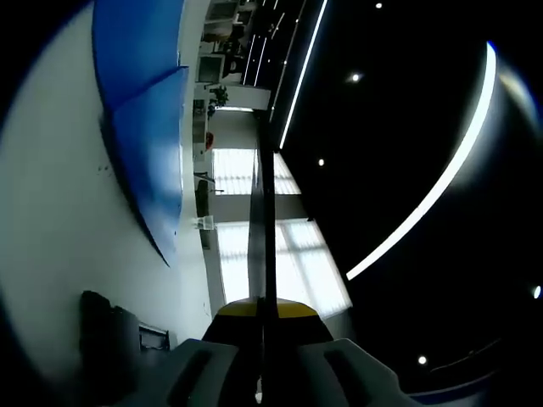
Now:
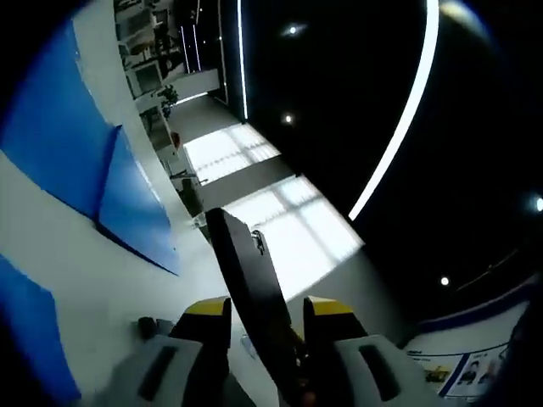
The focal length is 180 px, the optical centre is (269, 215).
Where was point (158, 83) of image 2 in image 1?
[216, 78]
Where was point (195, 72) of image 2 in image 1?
[249, 86]
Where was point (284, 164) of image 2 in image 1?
[301, 204]
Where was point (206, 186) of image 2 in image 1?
[220, 196]
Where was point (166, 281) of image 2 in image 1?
[155, 267]
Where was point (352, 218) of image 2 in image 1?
[349, 277]
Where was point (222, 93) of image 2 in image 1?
[267, 116]
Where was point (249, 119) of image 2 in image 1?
[282, 149]
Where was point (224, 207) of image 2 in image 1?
[229, 223]
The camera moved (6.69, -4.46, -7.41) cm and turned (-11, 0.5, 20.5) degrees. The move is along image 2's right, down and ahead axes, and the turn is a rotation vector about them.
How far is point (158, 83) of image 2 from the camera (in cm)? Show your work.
In image 1: (216, 78)
Lens distortion: too large to triangulate
Depth: about 144.5 cm
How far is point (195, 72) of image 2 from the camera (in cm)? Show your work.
In image 1: (249, 86)
Lens distortion: too large to triangulate
Depth: about 416.5 cm
